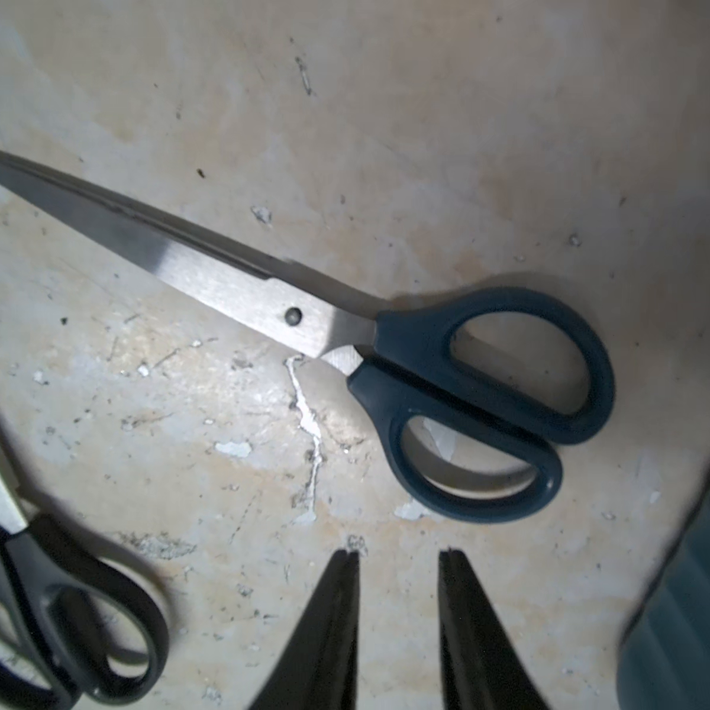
the steel-bladed blk scissors at (33, 570) horizontal side vs hand - left
forward gap from the jaw tips along the gripper's axis to the steel-bladed blk scissors at (33, 570) - 1.8 centimetres
